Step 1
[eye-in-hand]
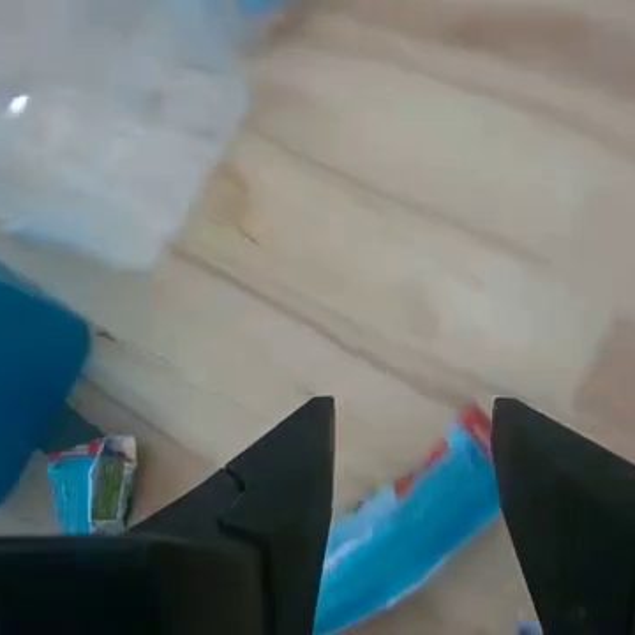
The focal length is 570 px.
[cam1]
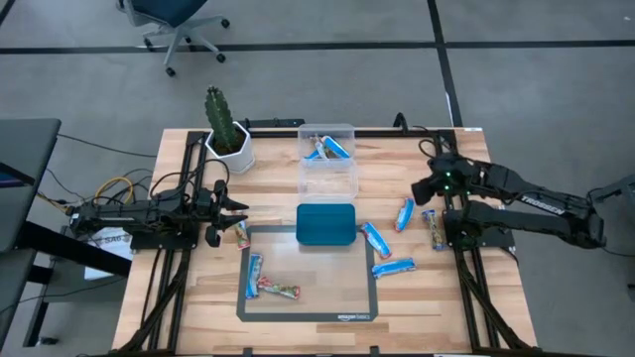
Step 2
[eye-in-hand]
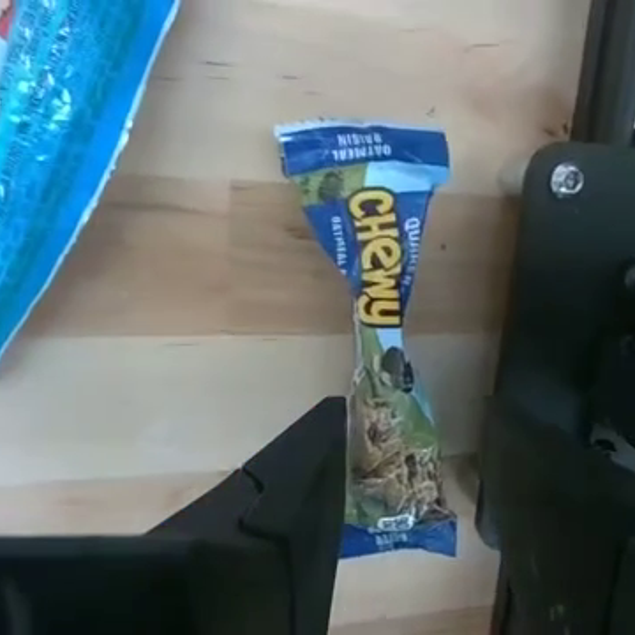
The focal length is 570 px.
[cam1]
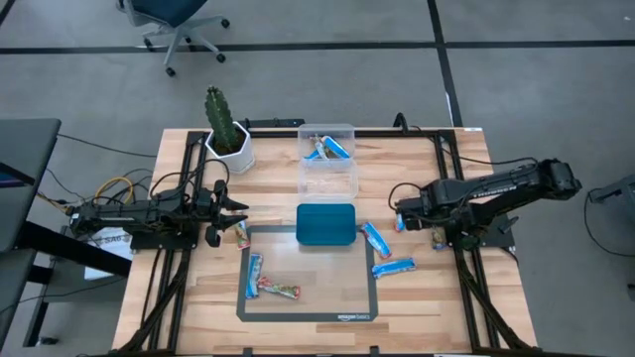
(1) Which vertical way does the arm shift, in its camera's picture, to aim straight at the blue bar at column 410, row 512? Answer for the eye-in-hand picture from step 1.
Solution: Down, in its own frame.
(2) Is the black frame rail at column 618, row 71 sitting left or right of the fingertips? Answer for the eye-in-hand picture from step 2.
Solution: Looks like right.
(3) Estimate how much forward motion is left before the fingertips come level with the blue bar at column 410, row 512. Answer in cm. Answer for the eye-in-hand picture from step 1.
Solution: About 7.9 cm, forward only.
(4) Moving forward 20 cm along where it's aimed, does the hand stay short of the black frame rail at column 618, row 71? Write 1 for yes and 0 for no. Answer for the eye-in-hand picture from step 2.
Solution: 0
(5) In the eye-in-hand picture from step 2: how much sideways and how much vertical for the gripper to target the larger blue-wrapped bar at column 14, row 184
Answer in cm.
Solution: The move is 8.6 cm to the left and 4.0 cm up.
